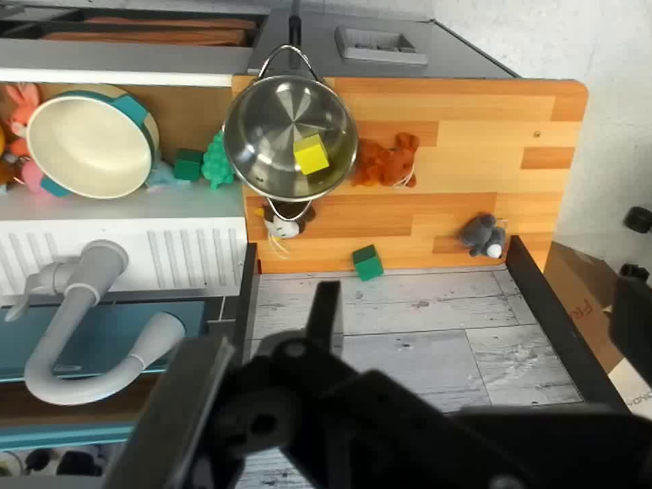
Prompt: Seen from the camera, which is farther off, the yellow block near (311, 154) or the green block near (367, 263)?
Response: green block

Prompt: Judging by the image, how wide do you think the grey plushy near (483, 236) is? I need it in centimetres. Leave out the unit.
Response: 5.1

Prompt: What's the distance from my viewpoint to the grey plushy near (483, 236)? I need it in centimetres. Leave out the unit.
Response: 63.1

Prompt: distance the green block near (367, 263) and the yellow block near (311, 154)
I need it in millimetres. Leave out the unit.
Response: 165

